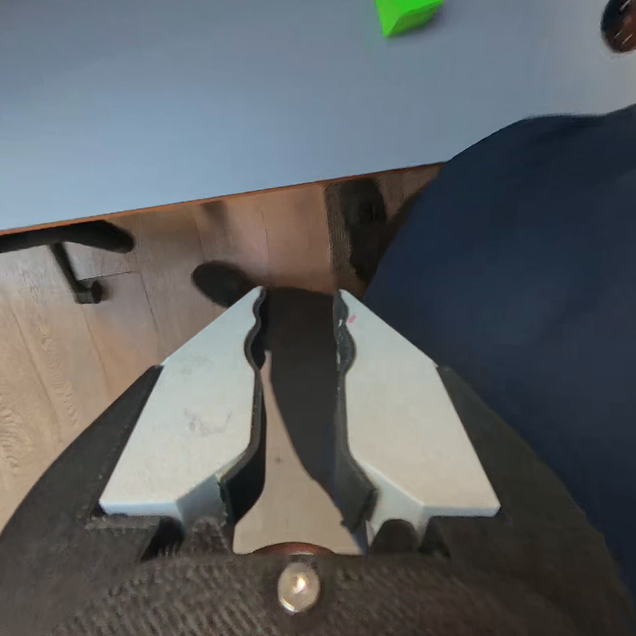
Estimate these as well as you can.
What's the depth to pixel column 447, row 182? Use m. Around 0.233m
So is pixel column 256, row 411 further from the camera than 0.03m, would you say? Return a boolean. True
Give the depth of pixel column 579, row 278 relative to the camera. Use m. Around 0.145m
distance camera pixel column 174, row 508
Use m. Around 0.061m
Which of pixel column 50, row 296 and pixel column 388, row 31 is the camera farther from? Pixel column 50, row 296
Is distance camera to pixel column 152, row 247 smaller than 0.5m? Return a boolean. False
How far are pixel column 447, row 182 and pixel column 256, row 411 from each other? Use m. Around 0.206m
